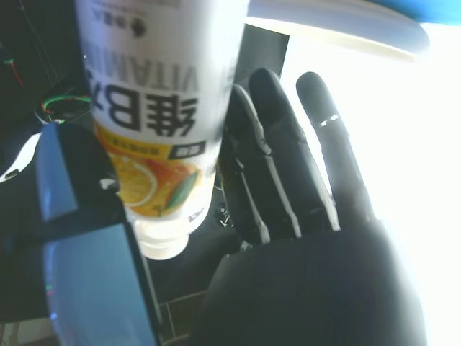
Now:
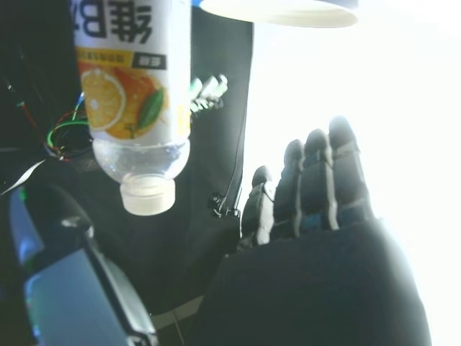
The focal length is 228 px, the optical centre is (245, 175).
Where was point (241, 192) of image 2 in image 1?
hidden
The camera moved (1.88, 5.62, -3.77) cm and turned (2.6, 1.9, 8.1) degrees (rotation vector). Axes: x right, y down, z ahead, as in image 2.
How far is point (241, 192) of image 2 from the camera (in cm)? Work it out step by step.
In image 1: hidden, so can't triangulate
Estimated depth ≈ 62.1 cm
